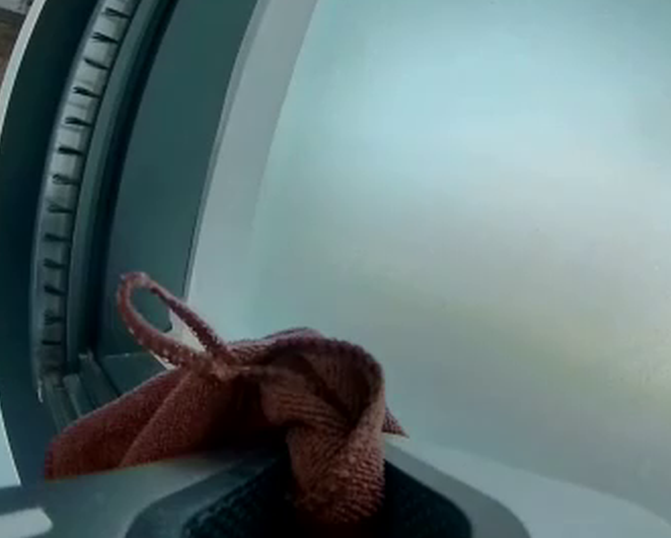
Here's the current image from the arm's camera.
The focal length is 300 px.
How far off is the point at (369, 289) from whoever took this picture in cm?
11.4 cm.

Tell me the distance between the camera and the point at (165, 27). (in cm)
12.4 cm.

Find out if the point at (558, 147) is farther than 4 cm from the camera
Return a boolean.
True

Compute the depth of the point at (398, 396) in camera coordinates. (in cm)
10.5 cm.

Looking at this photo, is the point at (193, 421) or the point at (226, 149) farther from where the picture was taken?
The point at (226, 149).

